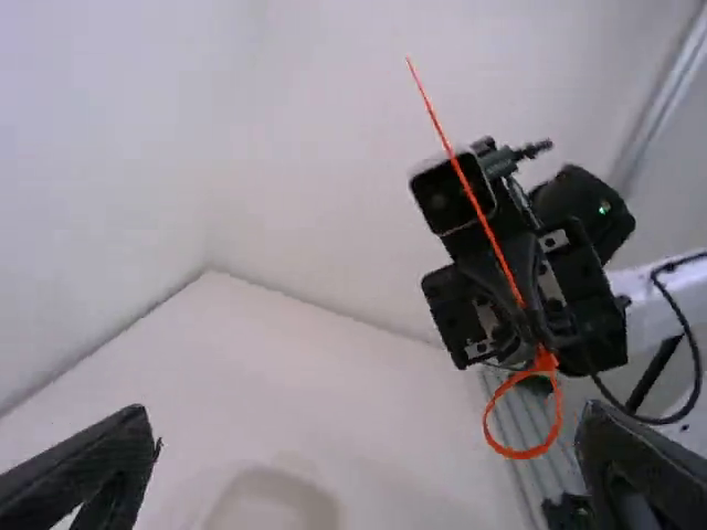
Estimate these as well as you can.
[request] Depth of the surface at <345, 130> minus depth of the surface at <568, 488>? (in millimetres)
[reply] 267
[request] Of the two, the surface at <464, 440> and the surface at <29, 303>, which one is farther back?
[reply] surface at <464, 440>
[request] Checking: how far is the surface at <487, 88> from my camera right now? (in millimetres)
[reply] 859
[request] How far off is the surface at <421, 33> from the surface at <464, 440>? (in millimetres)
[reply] 764
